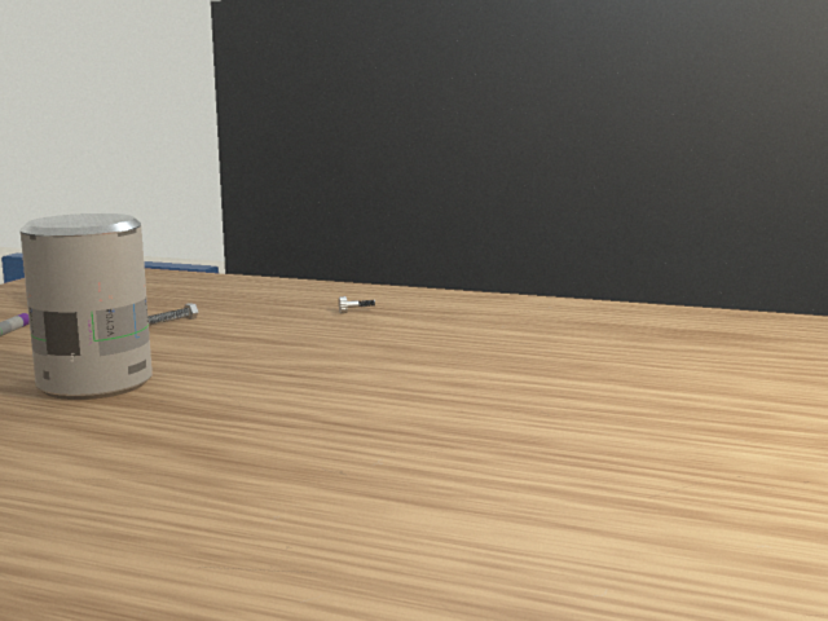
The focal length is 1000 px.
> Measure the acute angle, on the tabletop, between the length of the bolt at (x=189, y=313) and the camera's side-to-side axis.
49°.
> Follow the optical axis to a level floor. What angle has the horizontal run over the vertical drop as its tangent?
77°.
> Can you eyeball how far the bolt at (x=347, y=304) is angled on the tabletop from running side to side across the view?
14°.
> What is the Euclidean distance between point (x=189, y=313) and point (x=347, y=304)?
5.2 inches.
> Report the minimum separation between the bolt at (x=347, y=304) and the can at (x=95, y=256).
8.1 inches.
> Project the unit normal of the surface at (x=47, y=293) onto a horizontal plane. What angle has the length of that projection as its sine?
90°.
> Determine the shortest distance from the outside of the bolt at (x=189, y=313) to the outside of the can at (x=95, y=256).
4.2 inches.
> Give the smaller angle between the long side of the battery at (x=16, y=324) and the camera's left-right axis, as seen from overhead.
79°.
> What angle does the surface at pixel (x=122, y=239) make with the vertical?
0°.
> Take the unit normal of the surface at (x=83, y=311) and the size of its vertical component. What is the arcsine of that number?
0°.
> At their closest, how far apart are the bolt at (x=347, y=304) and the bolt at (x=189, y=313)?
4.6 inches.
